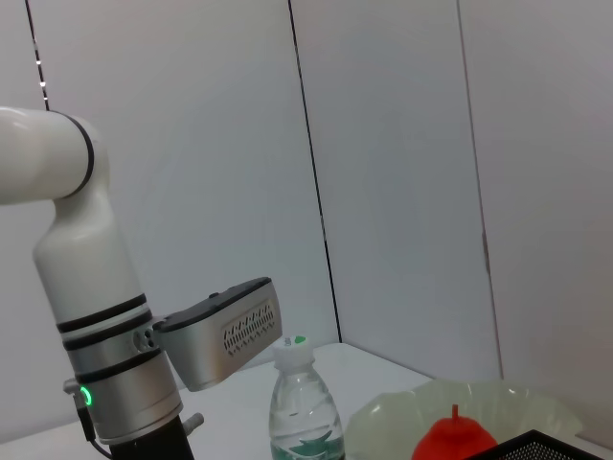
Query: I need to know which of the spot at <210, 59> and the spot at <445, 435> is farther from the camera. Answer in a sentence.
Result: Out of the spot at <210, 59> and the spot at <445, 435>, the one further from the camera is the spot at <210, 59>.
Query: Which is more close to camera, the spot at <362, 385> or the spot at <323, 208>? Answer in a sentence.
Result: Out of the spot at <362, 385> and the spot at <323, 208>, closest to the camera is the spot at <362, 385>.
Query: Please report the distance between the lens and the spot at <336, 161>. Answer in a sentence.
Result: The range from the camera to the spot at <336, 161> is 36.5 inches.
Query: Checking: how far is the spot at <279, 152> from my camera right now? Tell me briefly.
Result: The spot at <279, 152> is at a depth of 38.2 inches.
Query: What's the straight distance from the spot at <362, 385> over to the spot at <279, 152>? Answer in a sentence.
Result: The Euclidean distance from the spot at <362, 385> to the spot at <279, 152> measures 15.8 inches.
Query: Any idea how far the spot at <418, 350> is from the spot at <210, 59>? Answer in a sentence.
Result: From the spot at <418, 350> to the spot at <210, 59> it is 21.4 inches.
